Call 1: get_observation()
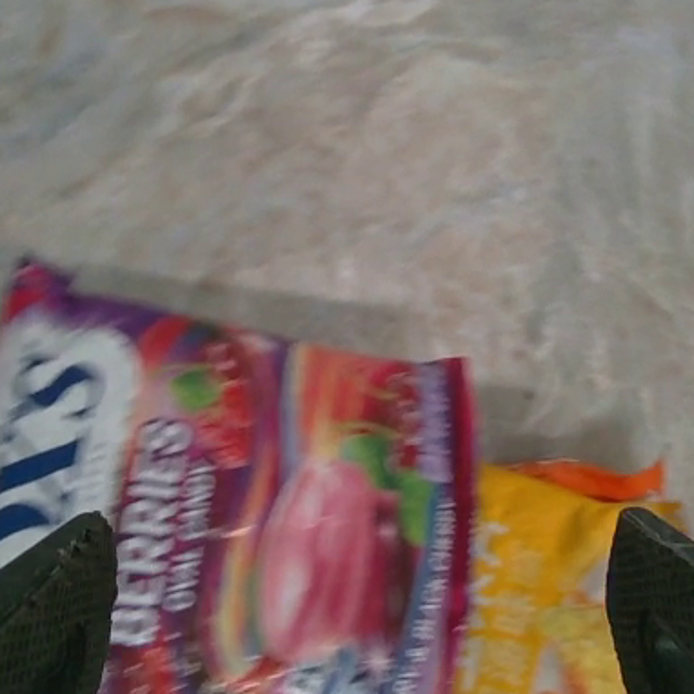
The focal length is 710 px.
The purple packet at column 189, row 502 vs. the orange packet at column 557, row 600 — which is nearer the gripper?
The purple packet.

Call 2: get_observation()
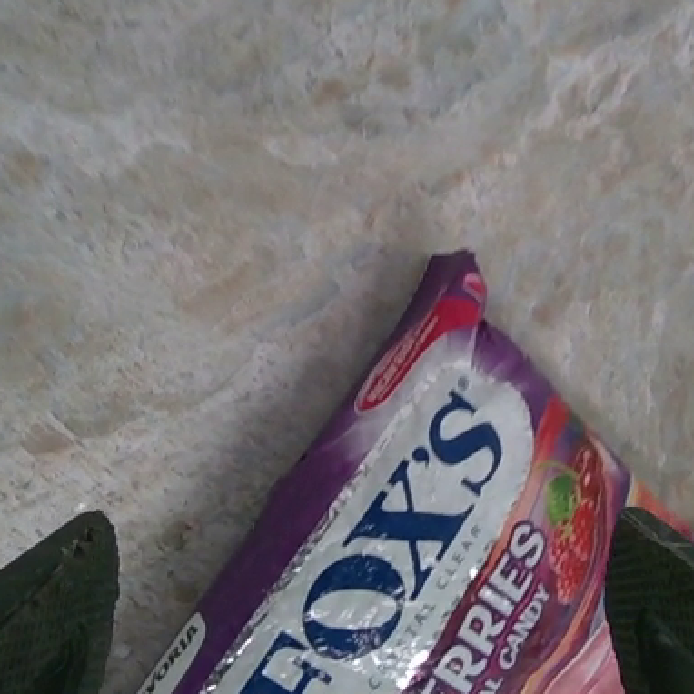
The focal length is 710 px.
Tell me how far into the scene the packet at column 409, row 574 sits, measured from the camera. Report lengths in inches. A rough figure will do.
Around 6 in.

